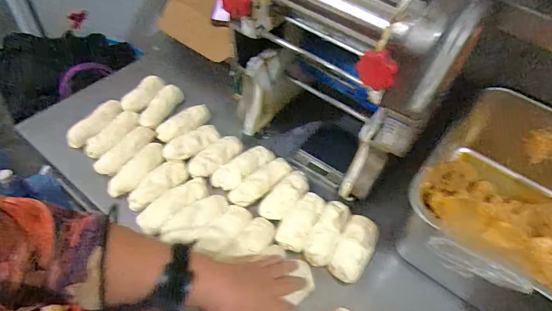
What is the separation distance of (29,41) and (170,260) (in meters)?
0.965

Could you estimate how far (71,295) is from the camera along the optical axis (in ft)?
1.260

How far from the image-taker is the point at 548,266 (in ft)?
1.552

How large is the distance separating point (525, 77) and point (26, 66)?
1.194 m

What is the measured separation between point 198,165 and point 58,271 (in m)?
0.317

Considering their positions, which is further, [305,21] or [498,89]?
[498,89]

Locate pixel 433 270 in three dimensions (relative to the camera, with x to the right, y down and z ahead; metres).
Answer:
(0.247, 0.180, 0.593)

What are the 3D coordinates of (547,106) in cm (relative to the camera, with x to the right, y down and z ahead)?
(46.5, -8.5, 65.0)

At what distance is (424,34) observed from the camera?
1.309 feet

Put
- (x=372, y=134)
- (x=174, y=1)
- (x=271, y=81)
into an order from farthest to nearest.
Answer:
1. (x=174, y=1)
2. (x=271, y=81)
3. (x=372, y=134)

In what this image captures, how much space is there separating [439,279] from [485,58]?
36.8 cm

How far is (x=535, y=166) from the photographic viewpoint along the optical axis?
2.287 feet

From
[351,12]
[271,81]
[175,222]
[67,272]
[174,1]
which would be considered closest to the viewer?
[67,272]

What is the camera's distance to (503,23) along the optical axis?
579 mm

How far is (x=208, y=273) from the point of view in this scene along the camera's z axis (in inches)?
17.53

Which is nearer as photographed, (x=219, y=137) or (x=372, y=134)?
(x=372, y=134)

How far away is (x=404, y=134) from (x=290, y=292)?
0.862 feet

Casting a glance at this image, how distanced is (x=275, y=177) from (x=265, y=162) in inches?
1.73

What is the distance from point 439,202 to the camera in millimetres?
509

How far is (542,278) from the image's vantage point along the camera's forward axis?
458mm

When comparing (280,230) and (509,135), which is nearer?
(280,230)

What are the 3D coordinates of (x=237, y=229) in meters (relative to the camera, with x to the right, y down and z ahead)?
(-0.061, 0.116, 0.596)

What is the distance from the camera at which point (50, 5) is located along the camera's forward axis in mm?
1587
